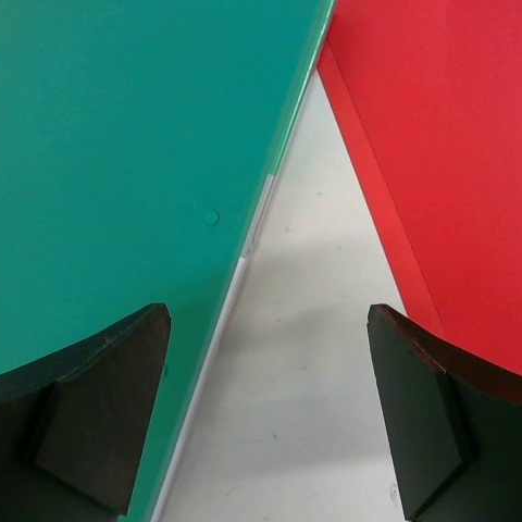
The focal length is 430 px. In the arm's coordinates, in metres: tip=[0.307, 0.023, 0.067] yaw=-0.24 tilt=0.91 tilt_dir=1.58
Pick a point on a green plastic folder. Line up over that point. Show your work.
Green plastic folder: at (120, 127)
Where the gripper would land: (315, 296)
Gap right in the picture: about -0.100 m
Gap up in the picture: about 0.090 m
Picture right, in the arm's axes = (cos(yaw), sin(yaw)) = (cos(-0.24), sin(-0.24)) = (0.971, -0.238)
Picture up, in the arm's axes = (-sin(yaw), cos(yaw)) = (0.238, 0.971)
Move = gap right * picture right + gap up * picture up = -0.100 * (0.971, -0.238) + 0.090 * (0.238, 0.971) = (-0.076, 0.111) m
Goal = tip + move = (0.307, 0.023) + (-0.076, 0.111) = (0.231, 0.134) m
Length of the move = sqrt((-0.076)^2 + 0.111^2) = 0.135 m
Lined up to begin with (within 0.02 m)? 0.135 >= 0.02, so no
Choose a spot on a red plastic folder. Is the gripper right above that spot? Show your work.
Red plastic folder: at (482, 111)
Where the gripper would land: (315, 296)
Gap right in the picture: about 0.078 m
Gap up in the picture: about 0.083 m
Picture right, in the arm's axes = (cos(yaw), sin(yaw)) = (cos(-0.24), sin(-0.24)) = (0.971, -0.238)
Picture up, in the arm's axes = (-sin(yaw), cos(yaw)) = (0.238, 0.971)
Move = gap right * picture right + gap up * picture up = 0.078 * (0.971, -0.238) + 0.083 * (0.238, 0.971) = (0.095, 0.062) m
Goal = tip + move = (0.307, 0.023) + (0.095, 0.062) = (0.402, 0.085) m
Length of the move = sqrt(0.095^2 + 0.062^2) = 0.113 m
Lined up (within 0.02 m)? 0.113 >= 0.02, so no
